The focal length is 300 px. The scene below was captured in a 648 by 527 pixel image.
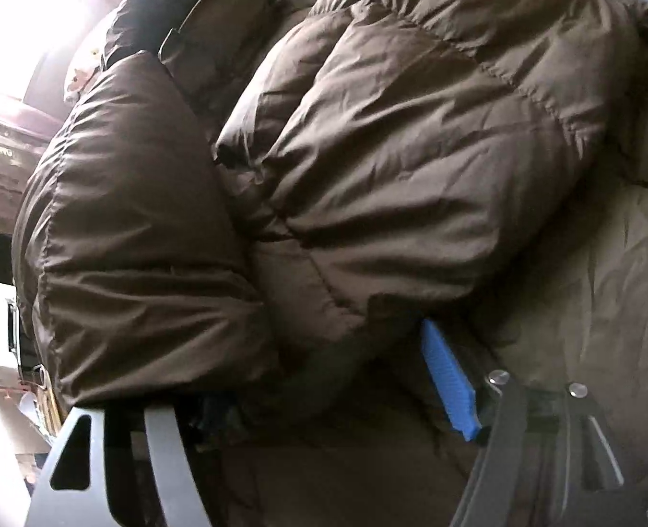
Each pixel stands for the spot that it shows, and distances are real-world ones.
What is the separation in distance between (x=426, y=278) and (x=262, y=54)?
239 millimetres

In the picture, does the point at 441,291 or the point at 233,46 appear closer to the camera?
the point at 441,291

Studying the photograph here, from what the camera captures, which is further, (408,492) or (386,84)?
(408,492)

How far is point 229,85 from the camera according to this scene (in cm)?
22.1

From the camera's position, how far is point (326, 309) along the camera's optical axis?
121 mm

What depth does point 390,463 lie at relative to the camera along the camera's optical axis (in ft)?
0.411

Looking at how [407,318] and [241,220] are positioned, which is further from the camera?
[241,220]

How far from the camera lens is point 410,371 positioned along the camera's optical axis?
0.423 ft

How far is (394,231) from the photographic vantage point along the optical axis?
0.109 meters

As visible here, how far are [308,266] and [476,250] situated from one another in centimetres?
7.0

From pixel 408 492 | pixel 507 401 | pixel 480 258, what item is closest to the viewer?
pixel 507 401

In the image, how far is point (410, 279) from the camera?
110 millimetres

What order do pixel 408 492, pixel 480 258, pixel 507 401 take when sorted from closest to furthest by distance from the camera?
pixel 507 401, pixel 480 258, pixel 408 492

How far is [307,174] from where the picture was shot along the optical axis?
120 mm

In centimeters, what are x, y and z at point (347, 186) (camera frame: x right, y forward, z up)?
(0.9, 11.4, 3.0)

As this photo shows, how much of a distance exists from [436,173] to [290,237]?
0.235 feet

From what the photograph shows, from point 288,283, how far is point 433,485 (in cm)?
12.7

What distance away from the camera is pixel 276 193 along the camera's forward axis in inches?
5.29

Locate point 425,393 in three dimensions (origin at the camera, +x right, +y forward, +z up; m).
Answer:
(0.047, 0.124, -0.062)

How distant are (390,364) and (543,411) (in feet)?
0.257

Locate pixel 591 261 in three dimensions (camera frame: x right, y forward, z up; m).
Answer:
(0.118, 0.091, -0.002)

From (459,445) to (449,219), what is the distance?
0.349 feet

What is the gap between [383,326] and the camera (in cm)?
11.8
